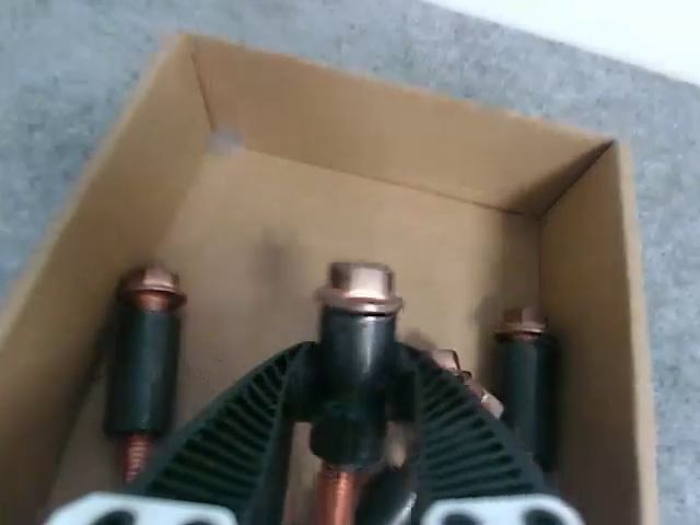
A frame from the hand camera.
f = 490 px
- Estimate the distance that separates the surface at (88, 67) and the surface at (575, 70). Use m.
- ~0.237 m
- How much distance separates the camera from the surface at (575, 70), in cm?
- Depth: 25.9 cm.
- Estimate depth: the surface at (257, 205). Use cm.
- It's about 19.4 cm away.
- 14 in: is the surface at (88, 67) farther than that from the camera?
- no
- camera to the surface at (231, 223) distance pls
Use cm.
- I'd say 18.9 cm.
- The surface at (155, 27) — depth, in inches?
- Roughly 9.2 in.
